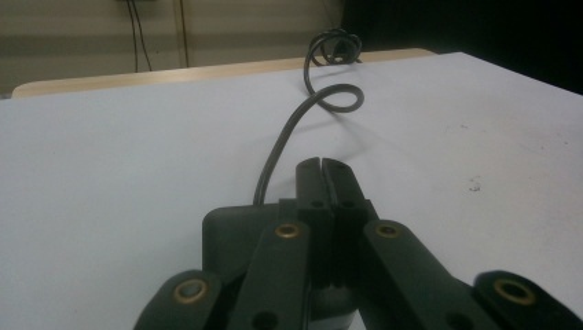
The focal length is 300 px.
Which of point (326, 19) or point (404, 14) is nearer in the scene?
point (404, 14)

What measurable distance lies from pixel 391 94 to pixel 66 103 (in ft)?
1.316

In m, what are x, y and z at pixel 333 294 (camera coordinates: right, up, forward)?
(0.014, -0.042, 0.097)

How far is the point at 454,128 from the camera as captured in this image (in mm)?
366

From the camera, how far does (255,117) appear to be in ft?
1.087

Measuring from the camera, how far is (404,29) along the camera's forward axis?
1.194m

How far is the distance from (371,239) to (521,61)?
1006mm

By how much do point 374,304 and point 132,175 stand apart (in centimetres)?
22.7

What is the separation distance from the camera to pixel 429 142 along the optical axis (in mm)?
333

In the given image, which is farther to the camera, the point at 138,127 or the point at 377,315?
the point at 138,127

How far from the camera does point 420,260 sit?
0.063 metres

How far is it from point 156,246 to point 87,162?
0.113m

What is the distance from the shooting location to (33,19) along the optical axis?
1.045 m

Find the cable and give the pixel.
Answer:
(282, 138)

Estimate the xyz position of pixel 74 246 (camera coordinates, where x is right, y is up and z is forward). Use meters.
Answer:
(-0.136, -0.051, 0.186)

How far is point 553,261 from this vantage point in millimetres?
214

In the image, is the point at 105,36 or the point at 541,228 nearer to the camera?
the point at 541,228

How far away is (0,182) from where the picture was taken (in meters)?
0.222
